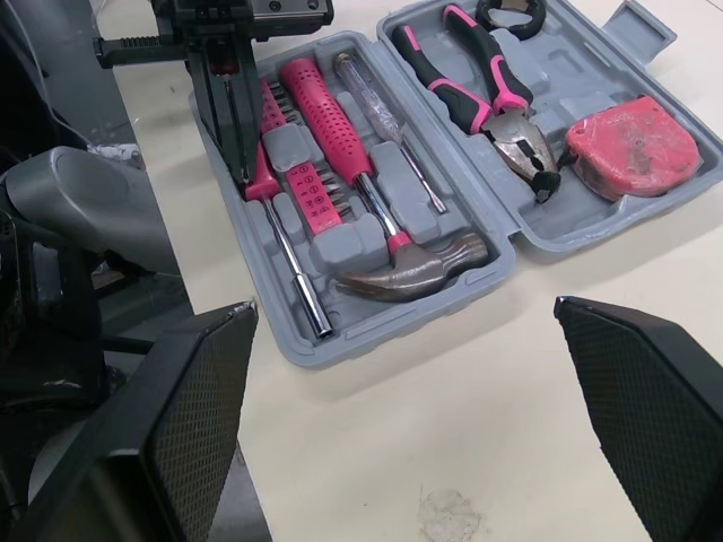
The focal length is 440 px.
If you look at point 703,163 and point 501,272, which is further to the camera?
point 703,163

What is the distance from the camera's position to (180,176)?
11.15 inches

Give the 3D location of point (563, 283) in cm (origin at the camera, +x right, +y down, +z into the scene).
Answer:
(10.2, 0.6, 22.8)

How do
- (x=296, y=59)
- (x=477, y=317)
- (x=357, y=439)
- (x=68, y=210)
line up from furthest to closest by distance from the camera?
1. (x=68, y=210)
2. (x=296, y=59)
3. (x=477, y=317)
4. (x=357, y=439)

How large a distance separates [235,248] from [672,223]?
9.45 inches

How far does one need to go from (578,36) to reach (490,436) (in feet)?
0.822

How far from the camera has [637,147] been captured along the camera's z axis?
0.751ft

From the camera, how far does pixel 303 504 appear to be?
19.3 centimetres

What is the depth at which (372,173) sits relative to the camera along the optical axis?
248 mm

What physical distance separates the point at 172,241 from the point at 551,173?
0.696ft

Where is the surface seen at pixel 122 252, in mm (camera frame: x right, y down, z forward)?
(-215, -18, 397)

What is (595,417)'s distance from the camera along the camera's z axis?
8.7 cm

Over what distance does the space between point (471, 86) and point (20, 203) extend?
34.5 centimetres

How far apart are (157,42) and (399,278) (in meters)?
0.187

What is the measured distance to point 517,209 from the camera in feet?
0.742

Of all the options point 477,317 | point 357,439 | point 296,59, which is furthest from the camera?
point 296,59

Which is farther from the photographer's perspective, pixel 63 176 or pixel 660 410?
pixel 63 176

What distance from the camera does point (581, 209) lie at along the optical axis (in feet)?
0.782

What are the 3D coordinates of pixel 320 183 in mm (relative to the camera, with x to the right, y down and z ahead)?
(-24, -48, 243)

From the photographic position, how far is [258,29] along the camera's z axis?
0.783ft

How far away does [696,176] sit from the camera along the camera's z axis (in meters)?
0.228

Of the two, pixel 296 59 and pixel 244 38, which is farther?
pixel 296 59

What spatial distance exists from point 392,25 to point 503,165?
0.443 ft
